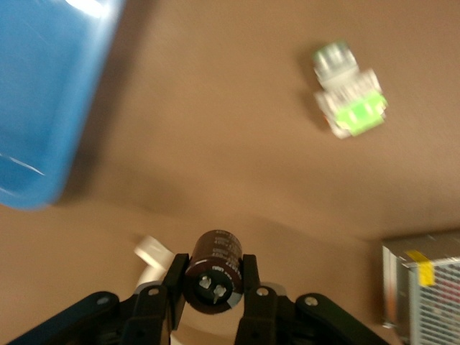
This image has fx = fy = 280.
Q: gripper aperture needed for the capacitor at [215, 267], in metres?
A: 0.028
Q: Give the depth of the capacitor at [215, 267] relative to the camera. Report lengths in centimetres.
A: 13.5
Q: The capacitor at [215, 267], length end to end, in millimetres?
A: 46
